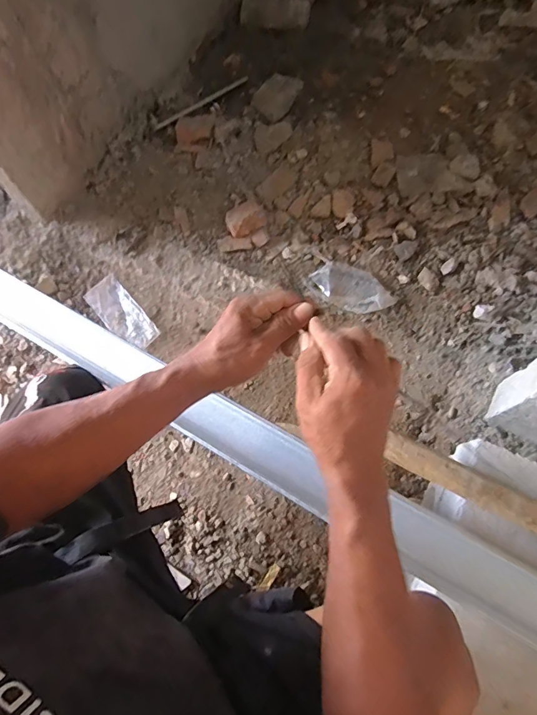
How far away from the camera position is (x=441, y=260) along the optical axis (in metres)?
0.905

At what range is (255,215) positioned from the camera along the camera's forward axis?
0.930 m

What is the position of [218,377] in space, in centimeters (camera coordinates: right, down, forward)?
(-4.4, 1.8, 36.7)

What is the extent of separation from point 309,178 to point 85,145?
0.513 meters

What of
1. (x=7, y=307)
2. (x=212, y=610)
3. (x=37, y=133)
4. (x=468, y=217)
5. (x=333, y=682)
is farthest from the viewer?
(x=468, y=217)

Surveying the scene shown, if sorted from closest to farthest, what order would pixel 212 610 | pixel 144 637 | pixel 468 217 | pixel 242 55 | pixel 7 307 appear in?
1. pixel 144 637
2. pixel 212 610
3. pixel 7 307
4. pixel 468 217
5. pixel 242 55

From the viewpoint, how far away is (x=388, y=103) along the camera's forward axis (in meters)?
1.075

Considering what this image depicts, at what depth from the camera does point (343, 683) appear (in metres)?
0.285

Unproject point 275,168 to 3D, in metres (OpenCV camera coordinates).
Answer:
(0.016, -0.459, 1.014)

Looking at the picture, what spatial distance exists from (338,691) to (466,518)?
0.305 meters

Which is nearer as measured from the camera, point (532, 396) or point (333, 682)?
point (333, 682)

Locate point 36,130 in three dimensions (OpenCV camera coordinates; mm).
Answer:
(-453, -444, 815)

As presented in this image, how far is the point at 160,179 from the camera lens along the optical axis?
100.6cm

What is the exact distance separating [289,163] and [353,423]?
0.882 m

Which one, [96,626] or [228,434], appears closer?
[96,626]

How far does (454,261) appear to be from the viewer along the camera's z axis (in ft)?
2.953

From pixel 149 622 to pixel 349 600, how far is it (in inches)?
7.58

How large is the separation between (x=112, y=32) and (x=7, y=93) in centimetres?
25.4

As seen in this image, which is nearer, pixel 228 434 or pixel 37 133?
pixel 228 434

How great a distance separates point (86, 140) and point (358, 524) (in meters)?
0.987

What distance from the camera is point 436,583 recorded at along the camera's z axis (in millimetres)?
496

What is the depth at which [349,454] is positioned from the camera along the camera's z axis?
0.305m

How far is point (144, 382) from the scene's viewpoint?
35.5cm
